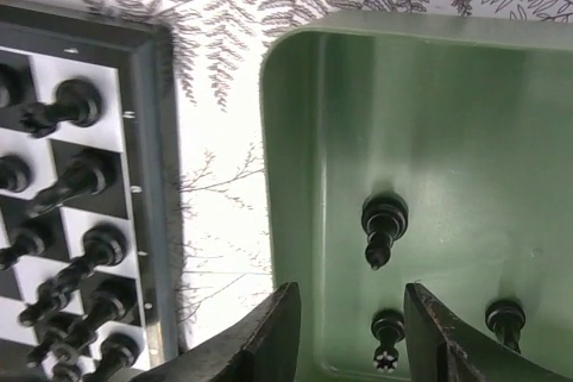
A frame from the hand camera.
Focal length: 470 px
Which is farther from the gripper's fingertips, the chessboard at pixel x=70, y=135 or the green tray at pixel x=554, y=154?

the chessboard

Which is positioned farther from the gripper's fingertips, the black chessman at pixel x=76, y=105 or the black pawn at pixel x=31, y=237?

the black pawn

